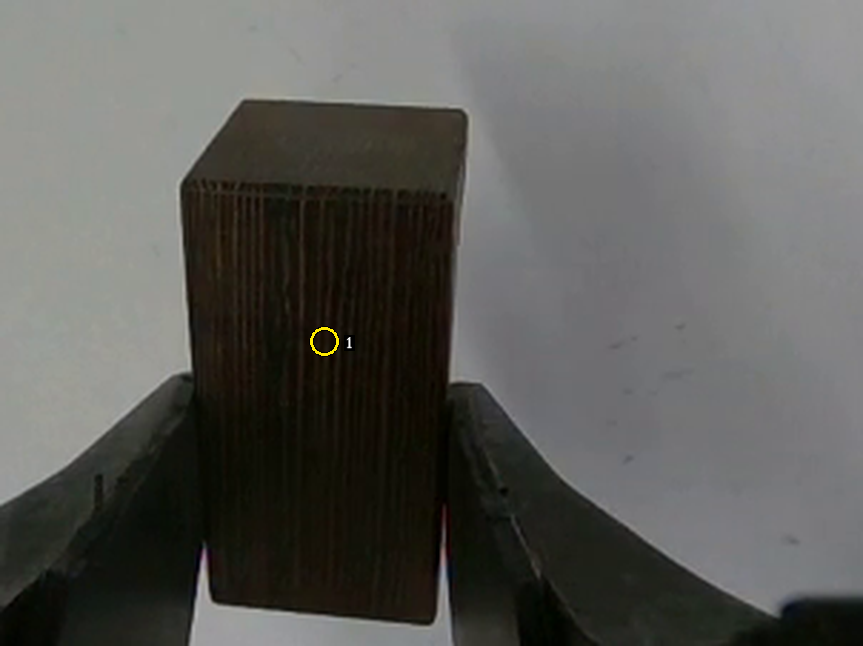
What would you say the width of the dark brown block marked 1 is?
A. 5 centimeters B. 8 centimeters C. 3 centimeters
C
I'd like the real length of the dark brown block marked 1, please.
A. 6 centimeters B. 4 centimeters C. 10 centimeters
A
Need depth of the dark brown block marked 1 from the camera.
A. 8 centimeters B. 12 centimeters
B
